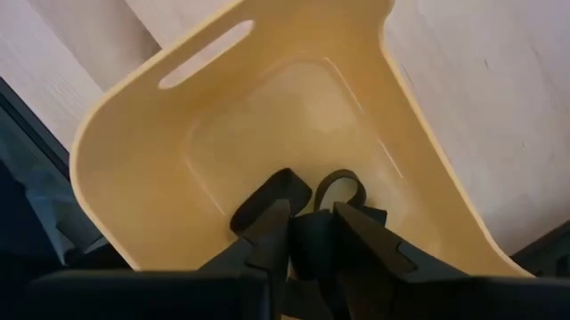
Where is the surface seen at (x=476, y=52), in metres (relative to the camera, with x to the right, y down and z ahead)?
(0.119, -0.068, 0.181)

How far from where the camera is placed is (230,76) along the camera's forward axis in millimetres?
164

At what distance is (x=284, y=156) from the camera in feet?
0.620

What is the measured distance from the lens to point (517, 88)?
18.4 cm

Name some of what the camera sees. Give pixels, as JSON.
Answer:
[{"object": "black band", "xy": [311, 253]}]

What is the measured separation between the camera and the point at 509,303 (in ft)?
0.119

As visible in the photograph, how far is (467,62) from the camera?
182 millimetres

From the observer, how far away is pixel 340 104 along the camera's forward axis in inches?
7.23

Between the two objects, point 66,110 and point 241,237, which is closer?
point 241,237

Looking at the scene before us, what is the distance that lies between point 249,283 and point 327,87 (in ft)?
0.522

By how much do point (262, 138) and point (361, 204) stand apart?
0.077m

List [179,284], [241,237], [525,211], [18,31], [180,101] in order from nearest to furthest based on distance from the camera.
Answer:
[179,284]
[241,237]
[180,101]
[18,31]
[525,211]

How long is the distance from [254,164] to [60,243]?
0.482 ft

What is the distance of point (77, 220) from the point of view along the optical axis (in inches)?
7.53

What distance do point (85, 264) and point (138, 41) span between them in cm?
15.8

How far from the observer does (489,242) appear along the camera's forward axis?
0.146 m

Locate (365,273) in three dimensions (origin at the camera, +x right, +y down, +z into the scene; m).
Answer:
(0.020, 0.029, 0.075)

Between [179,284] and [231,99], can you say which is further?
[231,99]
